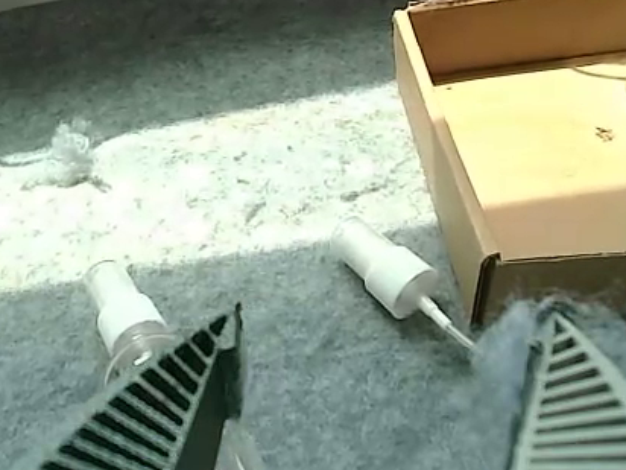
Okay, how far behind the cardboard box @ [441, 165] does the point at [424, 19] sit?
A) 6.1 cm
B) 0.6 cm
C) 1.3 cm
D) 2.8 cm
A

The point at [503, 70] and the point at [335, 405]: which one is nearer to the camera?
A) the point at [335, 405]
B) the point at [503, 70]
A

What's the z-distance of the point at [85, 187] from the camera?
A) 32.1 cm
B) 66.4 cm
A

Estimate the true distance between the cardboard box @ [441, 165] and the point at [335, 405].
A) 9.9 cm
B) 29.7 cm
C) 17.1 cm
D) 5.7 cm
A

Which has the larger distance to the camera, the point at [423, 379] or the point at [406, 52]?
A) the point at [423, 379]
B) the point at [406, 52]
B

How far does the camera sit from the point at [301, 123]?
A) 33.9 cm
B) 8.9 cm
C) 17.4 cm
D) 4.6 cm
A

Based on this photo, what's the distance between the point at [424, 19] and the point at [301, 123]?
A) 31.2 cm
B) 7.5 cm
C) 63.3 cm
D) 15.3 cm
B

